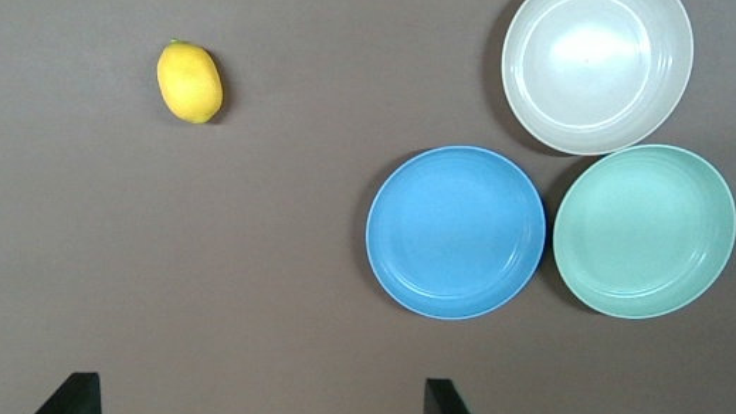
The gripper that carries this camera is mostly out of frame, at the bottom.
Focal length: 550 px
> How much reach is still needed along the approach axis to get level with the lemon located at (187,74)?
Something like 40.1 cm.
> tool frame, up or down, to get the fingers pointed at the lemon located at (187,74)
Shift up.
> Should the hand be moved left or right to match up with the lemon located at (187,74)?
That's left.
